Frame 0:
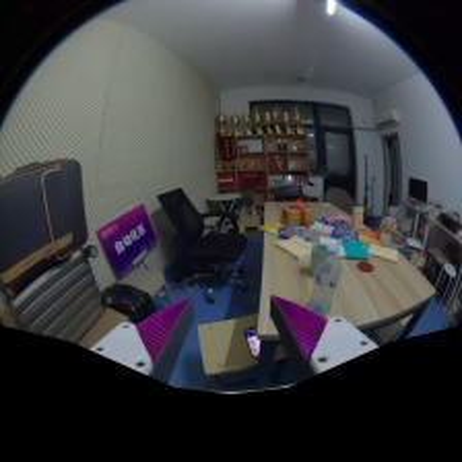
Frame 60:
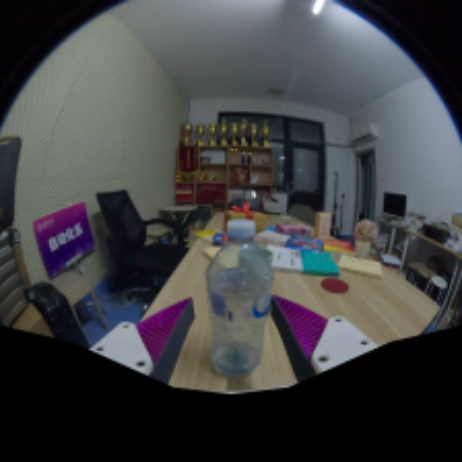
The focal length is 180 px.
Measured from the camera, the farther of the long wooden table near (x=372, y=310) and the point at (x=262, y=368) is the long wooden table near (x=372, y=310).
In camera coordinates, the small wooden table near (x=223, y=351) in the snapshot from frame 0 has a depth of two feet.
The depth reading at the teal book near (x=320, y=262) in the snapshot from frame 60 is two feet.
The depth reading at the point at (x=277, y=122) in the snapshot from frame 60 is eleven feet.
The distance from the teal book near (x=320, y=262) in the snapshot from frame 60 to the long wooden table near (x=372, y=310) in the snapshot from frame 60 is one foot.
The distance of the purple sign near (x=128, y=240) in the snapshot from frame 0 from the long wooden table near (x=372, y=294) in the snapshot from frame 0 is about five feet.
